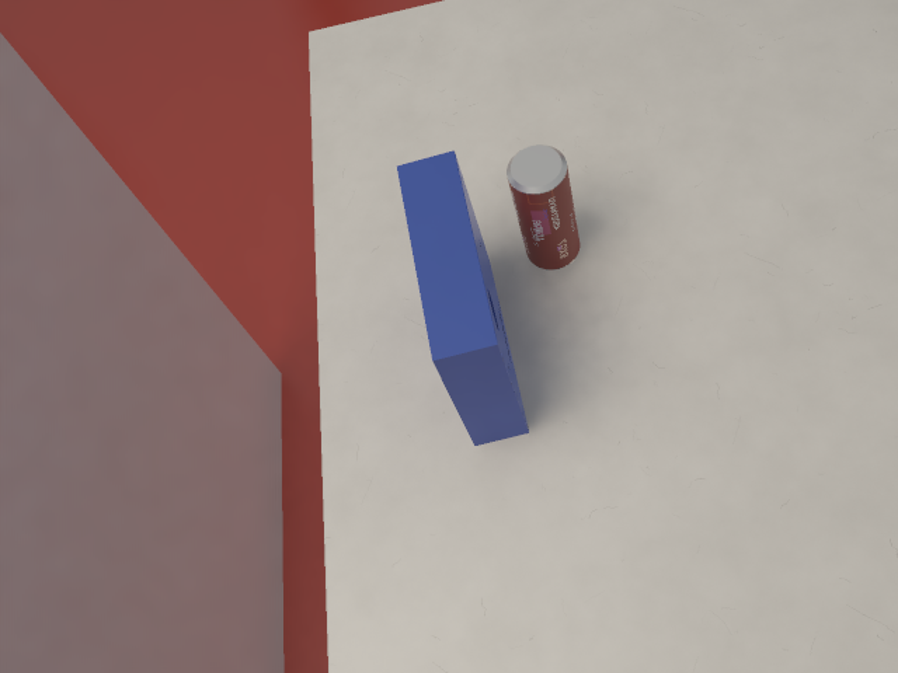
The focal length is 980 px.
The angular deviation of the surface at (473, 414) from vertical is 0 deg.
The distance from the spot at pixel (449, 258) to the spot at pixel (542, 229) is 0.147 meters.
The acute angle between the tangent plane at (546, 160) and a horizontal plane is 0 deg.
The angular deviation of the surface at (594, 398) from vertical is 90 deg.
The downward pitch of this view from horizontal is 60 deg.
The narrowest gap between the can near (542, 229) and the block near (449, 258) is 0.037 meters.
